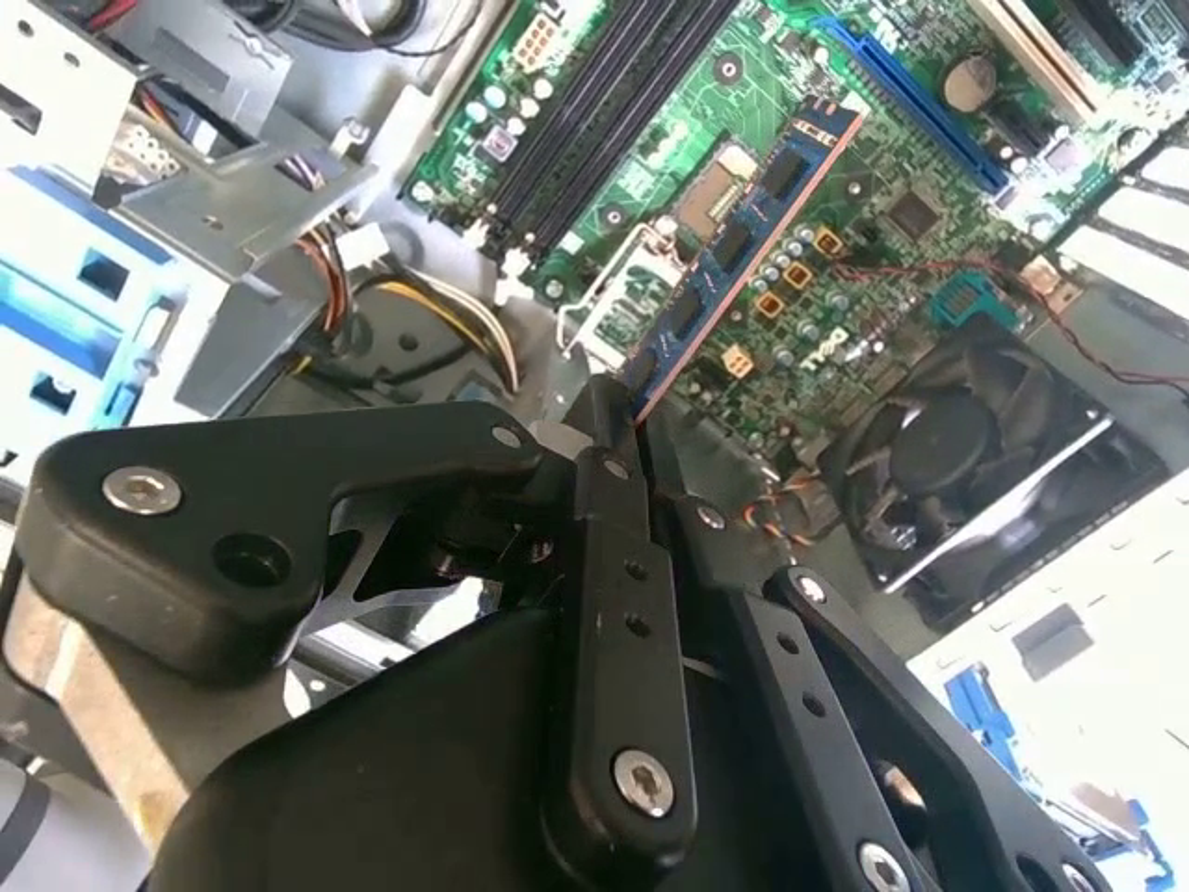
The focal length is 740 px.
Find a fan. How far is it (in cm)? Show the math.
Pixel: (948, 456)
Opposite edges: (863, 555), (1077, 387)
Size in the image = sqrt((1077 - 863)^2 + (555 - 387)^2) = 272 px
Actual size: about 8.9 cm
Depth = focal length * actual size / size in the image = 740 * 8.9 / 272 = 24.2 cm
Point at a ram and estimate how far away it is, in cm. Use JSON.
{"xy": [753, 231], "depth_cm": 14.1}
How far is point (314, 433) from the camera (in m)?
0.090
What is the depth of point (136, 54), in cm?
25.6
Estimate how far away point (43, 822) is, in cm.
41.5
